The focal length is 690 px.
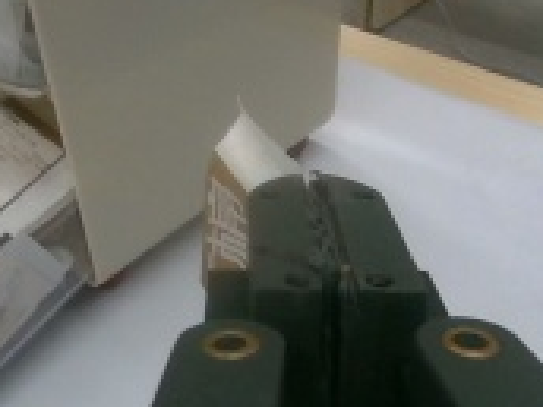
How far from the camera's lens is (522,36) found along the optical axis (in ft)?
6.21

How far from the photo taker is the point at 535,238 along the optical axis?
0.32m

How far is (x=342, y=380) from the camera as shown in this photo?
8.2 centimetres

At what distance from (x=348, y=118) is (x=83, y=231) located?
18.3 cm

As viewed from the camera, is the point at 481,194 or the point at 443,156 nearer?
the point at 481,194

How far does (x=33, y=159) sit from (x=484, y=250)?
0.20m

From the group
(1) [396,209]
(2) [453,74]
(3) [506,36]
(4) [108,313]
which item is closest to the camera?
(4) [108,313]

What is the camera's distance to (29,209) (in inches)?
9.02

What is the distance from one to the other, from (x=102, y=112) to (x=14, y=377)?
4.24 inches

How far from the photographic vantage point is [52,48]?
20.2cm

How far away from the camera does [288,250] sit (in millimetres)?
90

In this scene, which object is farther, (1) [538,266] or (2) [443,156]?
(2) [443,156]

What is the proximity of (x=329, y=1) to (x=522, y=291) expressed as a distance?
0.15 metres

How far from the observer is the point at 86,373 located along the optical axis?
257 millimetres

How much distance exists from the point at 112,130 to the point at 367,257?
166mm

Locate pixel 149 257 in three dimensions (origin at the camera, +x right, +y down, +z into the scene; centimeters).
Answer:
(-5.4, 2.4, 30.3)

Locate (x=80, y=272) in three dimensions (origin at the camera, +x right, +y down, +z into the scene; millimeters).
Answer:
(-73, 27, 260)

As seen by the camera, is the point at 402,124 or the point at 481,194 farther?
the point at 402,124

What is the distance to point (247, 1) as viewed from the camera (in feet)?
0.86

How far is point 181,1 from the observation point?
0.24 meters

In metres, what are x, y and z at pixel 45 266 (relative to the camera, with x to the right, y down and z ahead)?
(-0.080, 0.022, 0.241)

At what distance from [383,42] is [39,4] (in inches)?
13.32

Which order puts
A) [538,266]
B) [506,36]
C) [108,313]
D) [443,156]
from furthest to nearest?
[506,36], [443,156], [538,266], [108,313]
